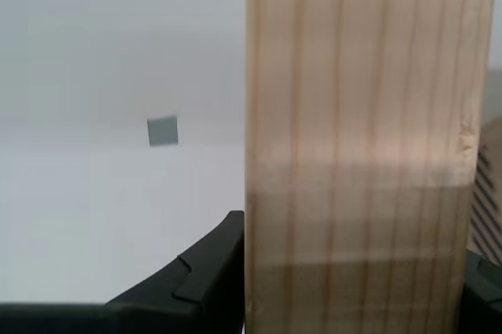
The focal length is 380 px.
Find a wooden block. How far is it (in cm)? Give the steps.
Pixel: (369, 29)
Edges: (247, 161), (474, 162)
Size in pixels = sqrt((474 - 247)^2 + (162 - 161)^2) = 227 px
Actual size: about 4.1 cm
Depth = focal length * actual size / size in pixels = 380 * 4.1 / 227 = 6.9 cm
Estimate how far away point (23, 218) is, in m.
0.28
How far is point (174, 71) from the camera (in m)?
0.32
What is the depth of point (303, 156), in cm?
6.5
